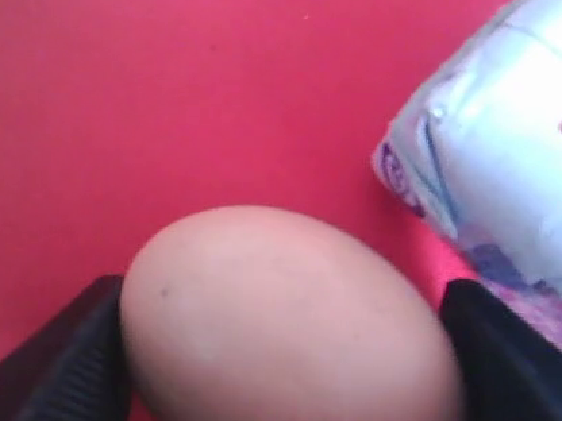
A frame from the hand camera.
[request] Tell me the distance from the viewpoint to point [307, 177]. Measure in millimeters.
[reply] 136
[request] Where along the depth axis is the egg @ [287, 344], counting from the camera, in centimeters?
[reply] 9.2
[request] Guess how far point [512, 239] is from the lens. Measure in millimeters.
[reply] 100
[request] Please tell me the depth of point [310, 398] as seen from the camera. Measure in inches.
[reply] 3.5
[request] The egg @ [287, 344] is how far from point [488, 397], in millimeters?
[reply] 31
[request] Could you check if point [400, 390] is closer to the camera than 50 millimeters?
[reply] no
